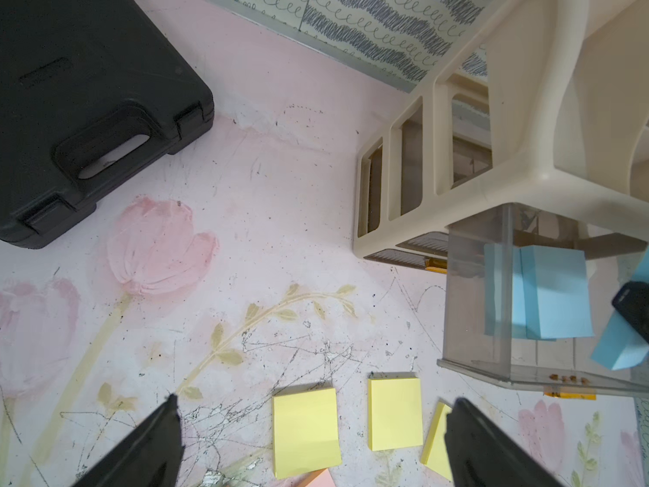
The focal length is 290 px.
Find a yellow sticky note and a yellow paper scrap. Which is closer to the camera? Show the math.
Yellow sticky note: pixel (305, 413), depth: about 33.7 cm
Yellow paper scrap: pixel (434, 455), depth: about 38.2 cm
Comparison: 33.7 < 38.2
Closer to the camera: yellow sticky note
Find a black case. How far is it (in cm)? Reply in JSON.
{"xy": [36, 83], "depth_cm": 25.9}
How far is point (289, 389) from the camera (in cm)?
34.6
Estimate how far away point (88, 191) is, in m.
0.28
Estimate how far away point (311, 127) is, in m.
0.42
